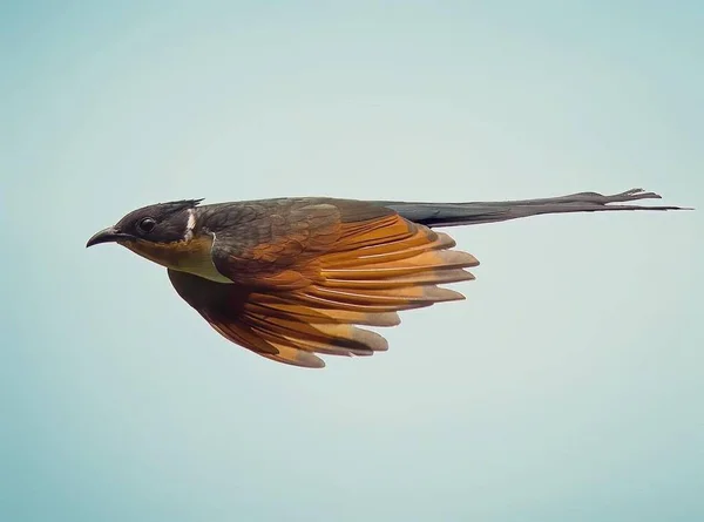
Are the camera and pixel 278,221 separated by more than 0.5 m? Return a boolean.
Answer:
True
Give me the range from the camera to the bird located at 320,264. (in m) A rough figure will do. Answer in a sentence.
Answer:
The distance from the camera to the bird located at 320,264 is 1.08 m.
What's the camera's distance to pixel 302,272 (m)? A rough figure will do. Answer in a sentence.
Answer:
Along the camera's viewing axis, pixel 302,272 is 1.08 m out.
